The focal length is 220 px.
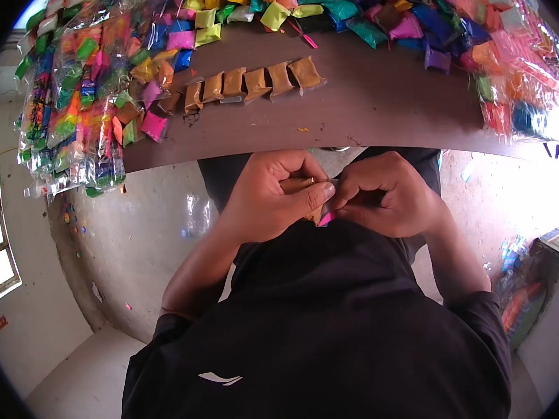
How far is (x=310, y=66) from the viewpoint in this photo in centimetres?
30.0

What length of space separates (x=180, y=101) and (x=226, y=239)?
344 mm

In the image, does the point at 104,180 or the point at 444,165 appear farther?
the point at 444,165

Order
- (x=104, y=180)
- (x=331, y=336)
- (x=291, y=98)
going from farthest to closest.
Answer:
1. (x=104, y=180)
2. (x=291, y=98)
3. (x=331, y=336)

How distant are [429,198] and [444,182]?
981 millimetres

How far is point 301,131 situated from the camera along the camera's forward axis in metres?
0.35

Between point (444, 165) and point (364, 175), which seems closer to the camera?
point (364, 175)

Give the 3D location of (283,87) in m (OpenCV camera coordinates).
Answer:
(0.004, -0.206, 0.322)

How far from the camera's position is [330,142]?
0.35 m

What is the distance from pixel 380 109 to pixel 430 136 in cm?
10.9

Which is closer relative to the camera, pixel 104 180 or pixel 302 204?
pixel 302 204

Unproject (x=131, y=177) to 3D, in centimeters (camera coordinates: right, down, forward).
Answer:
(-106.8, -23.0, 126.6)

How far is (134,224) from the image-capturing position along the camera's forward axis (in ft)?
4.41

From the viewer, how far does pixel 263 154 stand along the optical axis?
204 mm

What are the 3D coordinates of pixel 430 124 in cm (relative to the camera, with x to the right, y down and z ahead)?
(27.7, -15.7, 29.9)

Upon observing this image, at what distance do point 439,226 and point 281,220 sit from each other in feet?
0.60

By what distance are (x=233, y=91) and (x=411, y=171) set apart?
316 mm

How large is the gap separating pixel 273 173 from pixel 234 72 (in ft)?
0.84

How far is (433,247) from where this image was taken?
0.25m

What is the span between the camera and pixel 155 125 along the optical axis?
39.3 centimetres

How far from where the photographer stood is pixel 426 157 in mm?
380

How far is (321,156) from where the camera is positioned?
38.01 inches

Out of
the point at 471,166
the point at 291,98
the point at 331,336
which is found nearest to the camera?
the point at 331,336
